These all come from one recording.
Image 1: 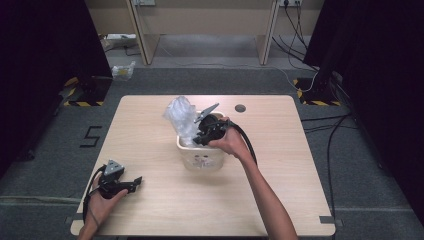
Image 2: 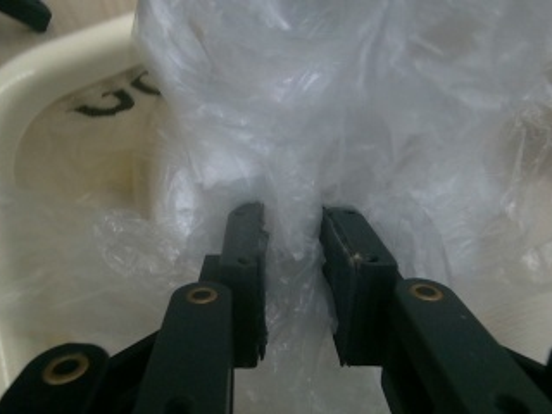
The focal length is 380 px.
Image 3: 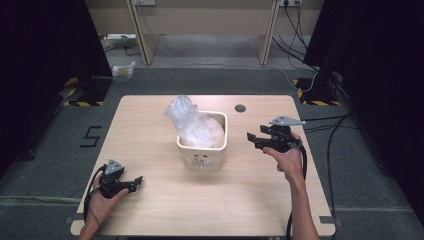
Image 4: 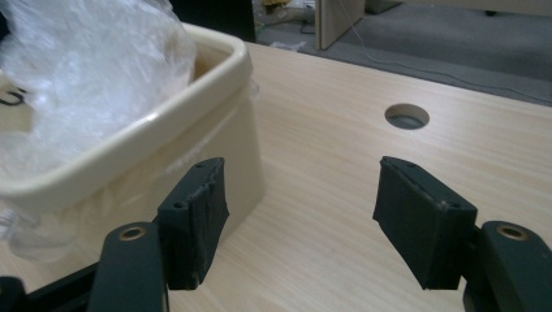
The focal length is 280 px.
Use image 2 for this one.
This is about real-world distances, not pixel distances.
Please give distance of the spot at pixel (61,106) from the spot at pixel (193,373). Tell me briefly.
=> That's roughly 7.7cm.
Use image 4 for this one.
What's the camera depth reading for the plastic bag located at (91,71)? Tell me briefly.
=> I'd say 18.1cm.
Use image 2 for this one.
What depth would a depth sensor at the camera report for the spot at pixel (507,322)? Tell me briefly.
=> About 20.8cm from the camera.
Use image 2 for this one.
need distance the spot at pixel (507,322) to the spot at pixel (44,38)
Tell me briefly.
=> The distance is about 36.9cm.
